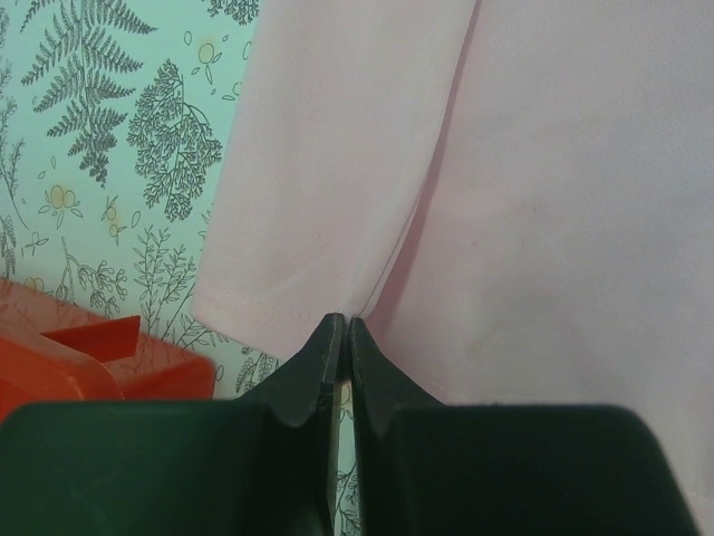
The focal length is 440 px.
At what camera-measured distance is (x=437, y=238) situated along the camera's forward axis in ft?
0.54

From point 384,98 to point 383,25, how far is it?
27 millimetres

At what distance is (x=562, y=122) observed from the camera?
0.476 feet

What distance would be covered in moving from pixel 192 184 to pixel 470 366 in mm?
148

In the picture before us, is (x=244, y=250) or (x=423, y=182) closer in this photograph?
(x=423, y=182)

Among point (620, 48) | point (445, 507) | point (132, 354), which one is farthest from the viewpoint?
point (132, 354)

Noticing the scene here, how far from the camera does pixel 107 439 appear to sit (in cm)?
3.2

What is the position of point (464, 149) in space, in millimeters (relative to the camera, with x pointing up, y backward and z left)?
(44, -157, -42)

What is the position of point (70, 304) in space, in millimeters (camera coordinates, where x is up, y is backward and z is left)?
(-18, -242, 155)

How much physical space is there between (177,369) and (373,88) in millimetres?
140

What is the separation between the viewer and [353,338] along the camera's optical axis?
119mm

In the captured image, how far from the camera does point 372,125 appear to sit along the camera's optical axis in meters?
0.17

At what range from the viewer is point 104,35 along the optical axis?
8.75 inches

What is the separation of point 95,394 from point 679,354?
0.18 m

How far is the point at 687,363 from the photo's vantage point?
0.14 metres

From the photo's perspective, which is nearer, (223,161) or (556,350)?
(556,350)

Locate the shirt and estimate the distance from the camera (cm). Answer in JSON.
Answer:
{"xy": [536, 201], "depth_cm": 15.0}

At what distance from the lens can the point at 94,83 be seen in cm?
22.7
